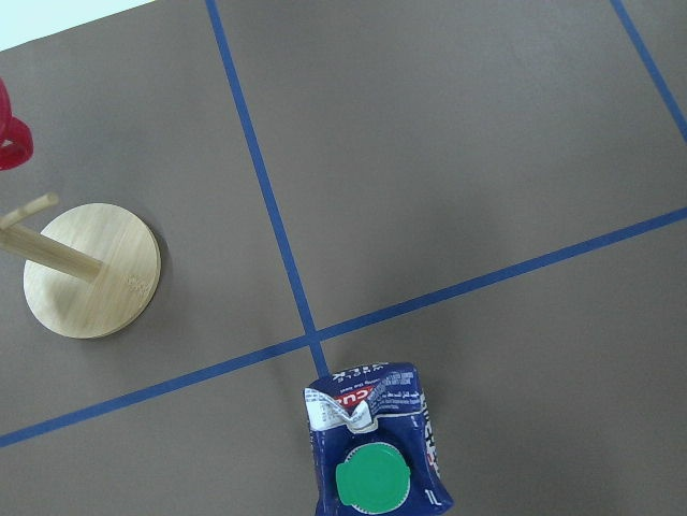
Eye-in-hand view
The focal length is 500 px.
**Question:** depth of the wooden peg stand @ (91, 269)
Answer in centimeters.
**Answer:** Around 45.0 cm.

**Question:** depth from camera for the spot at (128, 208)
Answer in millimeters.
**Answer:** I'd estimate 487 mm.

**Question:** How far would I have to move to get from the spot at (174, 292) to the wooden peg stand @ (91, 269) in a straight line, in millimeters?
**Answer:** Straight line: 74 mm.

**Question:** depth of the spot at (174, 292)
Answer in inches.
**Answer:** The camera is 18.4 in from the spot at (174, 292).

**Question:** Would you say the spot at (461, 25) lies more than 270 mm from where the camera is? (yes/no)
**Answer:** yes

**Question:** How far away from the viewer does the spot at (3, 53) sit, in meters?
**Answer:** Roughly 0.535 m from the viewpoint.

